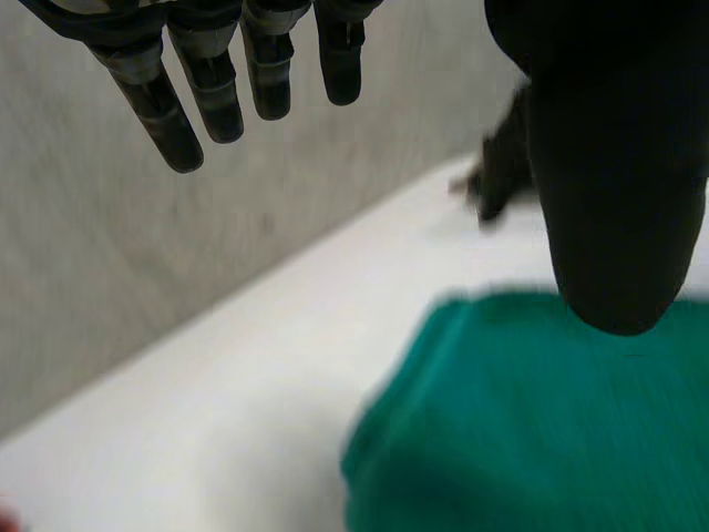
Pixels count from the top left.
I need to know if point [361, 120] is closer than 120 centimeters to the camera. yes
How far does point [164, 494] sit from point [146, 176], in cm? 41.4 centimeters
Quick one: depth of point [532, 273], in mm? 384 millimeters
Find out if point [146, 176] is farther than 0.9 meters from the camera no
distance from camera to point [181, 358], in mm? 521 millimeters
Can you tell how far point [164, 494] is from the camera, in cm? 31.2 centimeters
